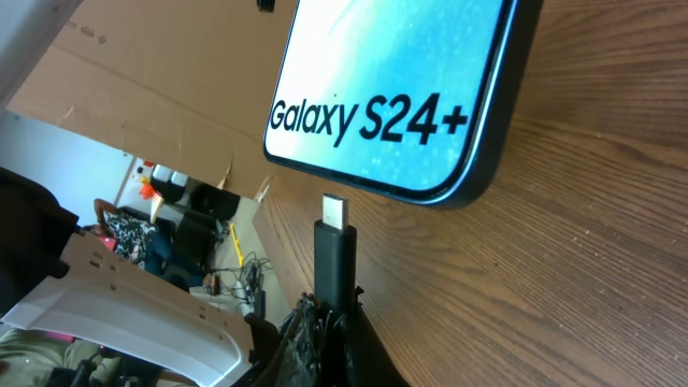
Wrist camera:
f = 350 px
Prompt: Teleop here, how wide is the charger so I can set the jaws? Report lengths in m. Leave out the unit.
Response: 0.011

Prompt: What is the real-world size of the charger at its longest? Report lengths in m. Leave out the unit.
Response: 0.028

